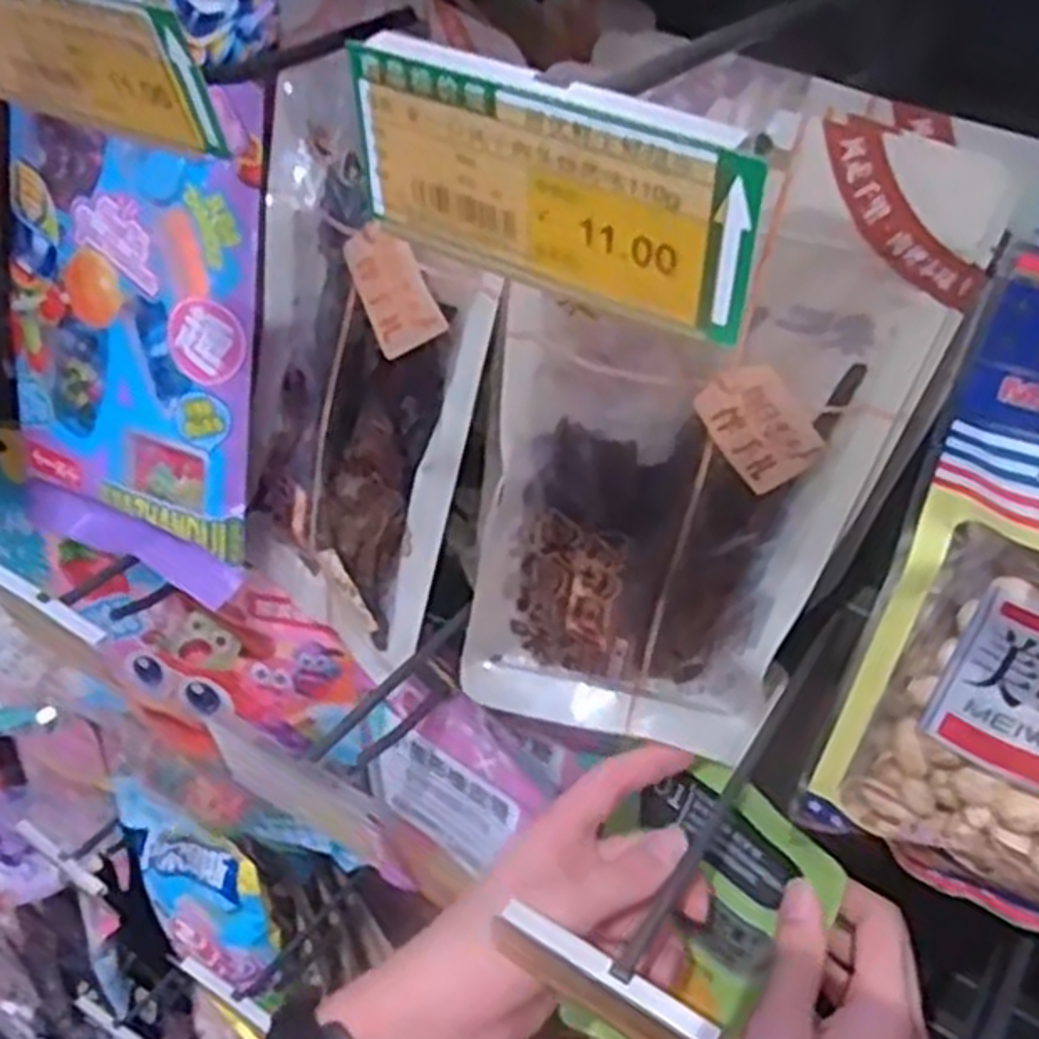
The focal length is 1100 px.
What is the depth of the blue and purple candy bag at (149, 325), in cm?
49.6
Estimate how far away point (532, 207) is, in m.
0.21
